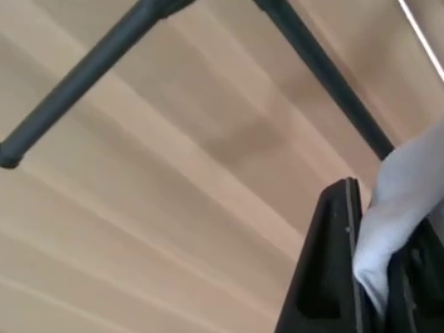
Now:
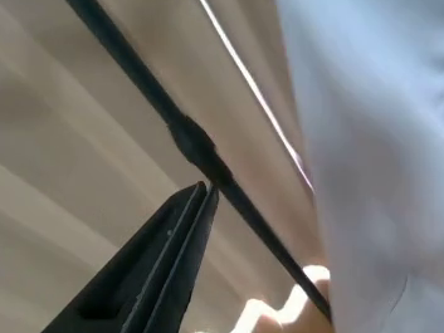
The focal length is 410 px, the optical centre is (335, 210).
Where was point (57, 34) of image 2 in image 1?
[294, 83]
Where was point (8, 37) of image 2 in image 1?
[259, 90]
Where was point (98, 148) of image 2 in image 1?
[318, 177]
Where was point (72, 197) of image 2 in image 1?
[294, 216]
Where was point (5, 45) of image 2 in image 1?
[257, 98]
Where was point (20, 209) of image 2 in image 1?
[256, 224]
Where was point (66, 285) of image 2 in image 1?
[282, 286]
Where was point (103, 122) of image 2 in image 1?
[324, 154]
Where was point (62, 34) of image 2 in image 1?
[298, 82]
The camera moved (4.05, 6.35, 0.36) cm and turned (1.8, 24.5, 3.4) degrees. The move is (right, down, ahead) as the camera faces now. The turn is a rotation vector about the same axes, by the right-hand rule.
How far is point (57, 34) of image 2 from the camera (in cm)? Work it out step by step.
In image 1: (294, 83)
Lens distortion: too large to triangulate
Estimated depth ≈ 47.8 cm
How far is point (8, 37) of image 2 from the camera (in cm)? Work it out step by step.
In image 1: (259, 90)
Lens distortion: too large to triangulate
Estimated depth ≈ 45.1 cm
